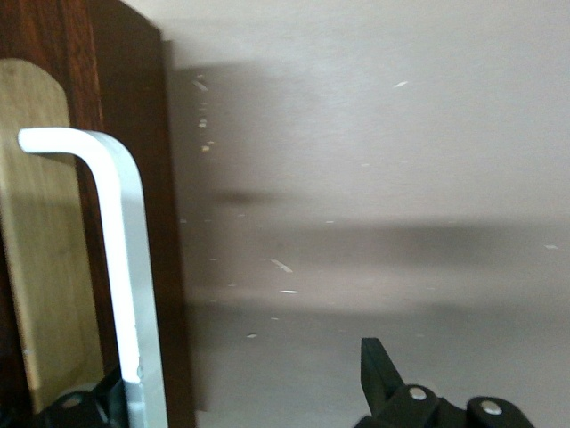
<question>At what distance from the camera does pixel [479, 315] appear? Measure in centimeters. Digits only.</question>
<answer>23.6</answer>
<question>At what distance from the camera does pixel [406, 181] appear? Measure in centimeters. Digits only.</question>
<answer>23.1</answer>
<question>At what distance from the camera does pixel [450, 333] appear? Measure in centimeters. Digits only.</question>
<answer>24.3</answer>
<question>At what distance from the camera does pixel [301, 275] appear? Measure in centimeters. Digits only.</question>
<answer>25.7</answer>
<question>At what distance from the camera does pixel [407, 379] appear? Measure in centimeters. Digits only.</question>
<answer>25.5</answer>
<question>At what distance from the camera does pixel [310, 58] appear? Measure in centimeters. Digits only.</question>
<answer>22.9</answer>
